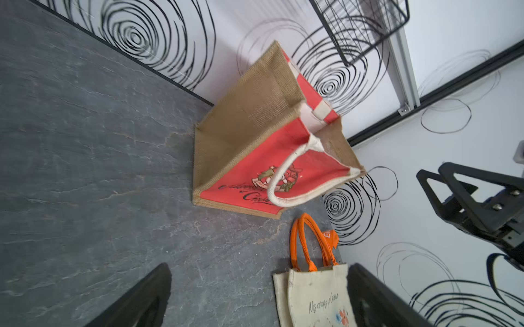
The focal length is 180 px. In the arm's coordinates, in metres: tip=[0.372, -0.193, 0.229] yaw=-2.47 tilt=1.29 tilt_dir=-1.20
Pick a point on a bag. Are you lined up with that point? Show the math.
Bag: pixel (261, 157)
Going straight down, the gripper lands at: (125, 300)
Offset right in the picture ≈ 0.077 m
Offset up in the picture ≈ 0.168 m
Picture right, in the arm's axes = (cos(yaw), sin(yaw)) = (cos(-2.47), sin(-2.47)) = (-0.783, -0.622)
Picture up, in the arm's axes = (-sin(yaw), cos(yaw)) = (0.622, -0.783)
Move = offset right × picture right + offset up × picture up = 0.077 × (-0.783, -0.622) + 0.168 × (0.622, -0.783) = (0.044, -0.179) m
Target = tip + move = (0.372, -0.193) + (0.044, -0.179) = (0.416, -0.372) m
Distance to move = √(0.044² + (-0.179)²) = 0.184 m
Lined up (within 0.02 m)? 0.184 ≥ 0.02, so no
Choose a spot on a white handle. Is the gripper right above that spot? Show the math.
White handle: pixel (313, 144)
Going straight down, the gripper lands at: (125, 300)
Offset right in the picture ≈ 0.093 m
Offset up in the picture ≈ 0.147 m
Picture right, in the arm's axes = (cos(yaw), sin(yaw)) = (cos(-2.47), sin(-2.47)) = (-0.783, -0.622)
Picture up, in the arm's axes = (-sin(yaw), cos(yaw)) = (0.622, -0.783)
Move = offset right × picture right + offset up × picture up = 0.093 × (-0.783, -0.622) + 0.147 × (0.622, -0.783) = (0.019, -0.173) m
Target = tip + move = (0.372, -0.193) + (0.019, -0.173) = (0.391, -0.366) m
Distance to move = √(0.019² + (-0.173)²) = 0.174 m
Lined up (within 0.02 m)? 0.174 ≥ 0.02, so no
